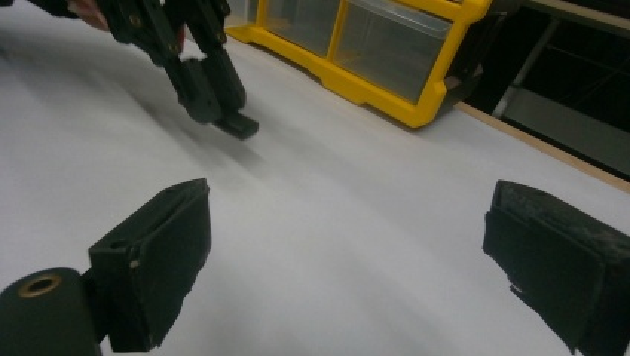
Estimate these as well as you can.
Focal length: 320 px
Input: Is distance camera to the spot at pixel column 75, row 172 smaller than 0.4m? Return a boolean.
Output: true
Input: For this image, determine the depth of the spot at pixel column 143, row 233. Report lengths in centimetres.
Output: 6.4cm
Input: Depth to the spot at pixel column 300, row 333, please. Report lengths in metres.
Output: 0.150m
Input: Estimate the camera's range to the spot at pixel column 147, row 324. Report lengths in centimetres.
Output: 6.3cm
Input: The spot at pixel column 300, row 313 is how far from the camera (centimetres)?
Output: 15.7cm
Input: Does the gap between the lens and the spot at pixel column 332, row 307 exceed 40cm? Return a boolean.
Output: false
